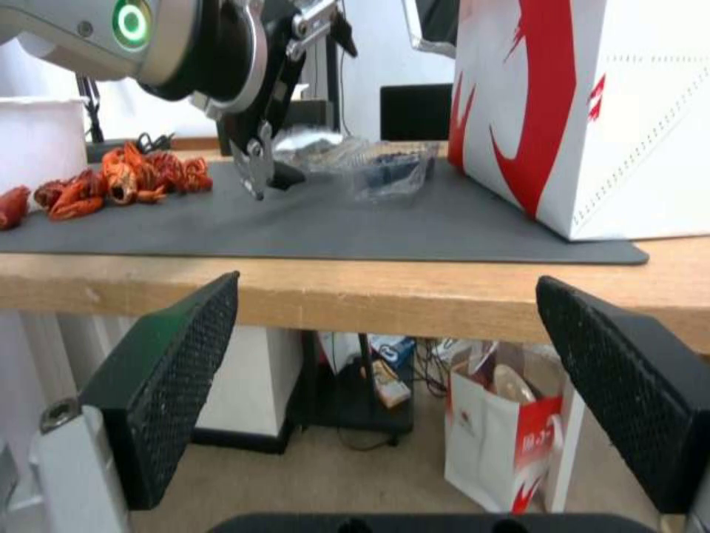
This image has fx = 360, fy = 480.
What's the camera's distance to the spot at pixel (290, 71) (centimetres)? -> 31.2 centimetres
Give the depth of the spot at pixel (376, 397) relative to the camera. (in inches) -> 49.1 inches
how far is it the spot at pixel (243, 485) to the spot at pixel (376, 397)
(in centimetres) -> 47.2 centimetres
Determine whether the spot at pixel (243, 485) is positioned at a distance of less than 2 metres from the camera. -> yes
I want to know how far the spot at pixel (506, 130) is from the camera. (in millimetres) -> 340 millimetres
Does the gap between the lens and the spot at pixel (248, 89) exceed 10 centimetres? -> yes
